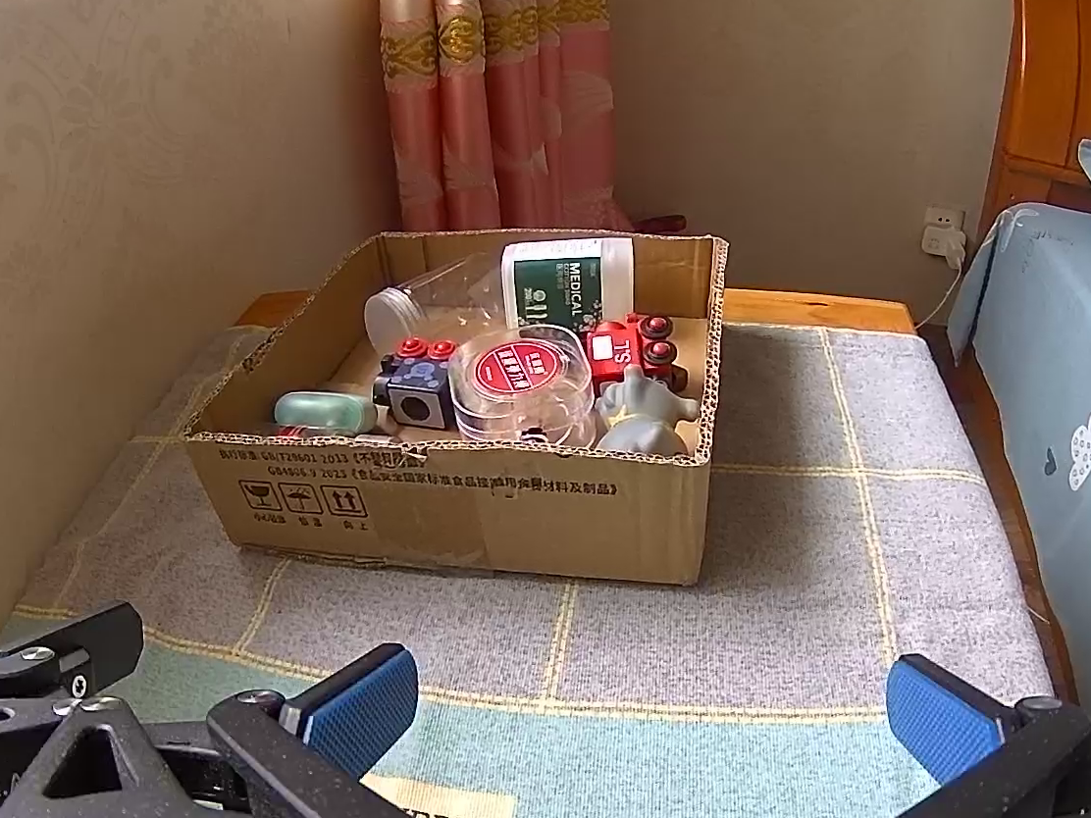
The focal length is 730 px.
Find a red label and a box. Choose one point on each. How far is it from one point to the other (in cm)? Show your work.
Red label: at (523, 364), depth ≈ 38.0 cm
Box: at (392, 497), depth ≈ 31.7 cm
Offset across the image ≈ 8.5 cm
Depth offset = 38.0 - 31.7 = 6.3 cm
Total distance = √(offset across the image² + depth offset²) = √(8.5² + 6.3²) = 10.6 cm
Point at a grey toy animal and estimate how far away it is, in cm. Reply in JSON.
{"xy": [638, 409], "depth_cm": 35.3}
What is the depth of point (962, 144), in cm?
125.3
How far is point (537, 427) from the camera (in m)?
0.367
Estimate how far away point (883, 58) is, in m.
1.168
